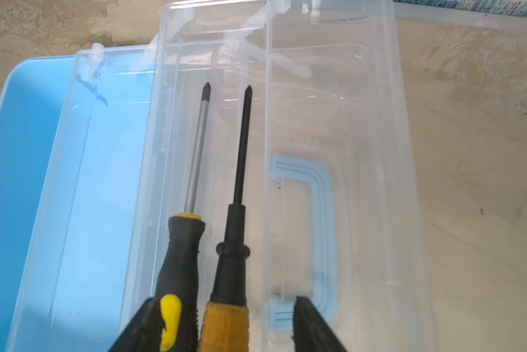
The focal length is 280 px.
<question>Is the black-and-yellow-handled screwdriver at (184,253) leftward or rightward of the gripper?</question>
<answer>Left.</answer>
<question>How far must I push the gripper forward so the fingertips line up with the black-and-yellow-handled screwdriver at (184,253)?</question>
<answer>3.7 centimetres.</answer>
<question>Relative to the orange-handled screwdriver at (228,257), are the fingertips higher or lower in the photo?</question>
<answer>Lower.</answer>
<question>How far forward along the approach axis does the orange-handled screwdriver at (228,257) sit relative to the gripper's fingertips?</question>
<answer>3.5 centimetres.</answer>
